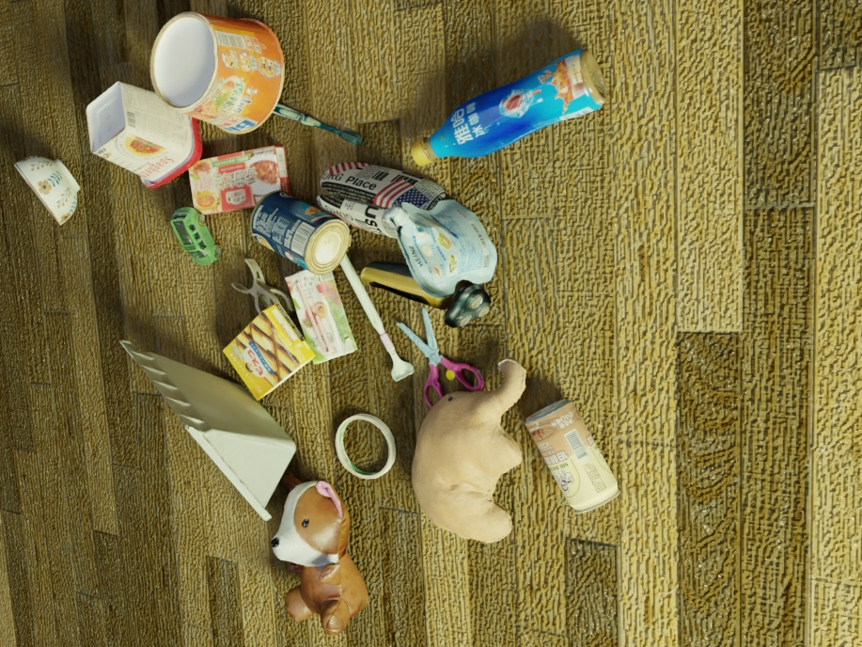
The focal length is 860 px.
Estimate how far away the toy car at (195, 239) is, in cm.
120.8
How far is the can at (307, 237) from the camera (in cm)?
108.7
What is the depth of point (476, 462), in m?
0.97
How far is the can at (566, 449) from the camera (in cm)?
95.9
